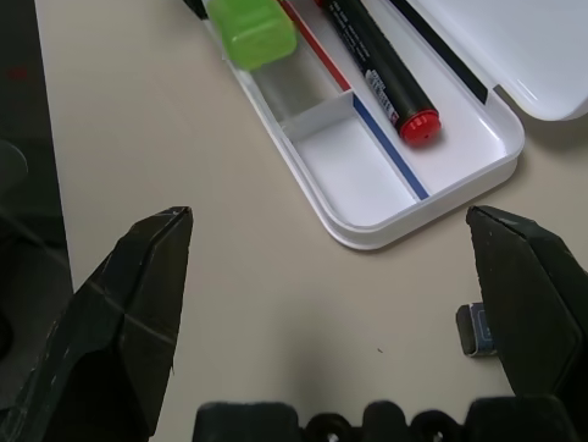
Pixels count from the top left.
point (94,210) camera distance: 21 cm
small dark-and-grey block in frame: yes
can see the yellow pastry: no
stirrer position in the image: no stirrer in this image
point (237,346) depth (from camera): 18 cm
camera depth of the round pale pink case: not visible
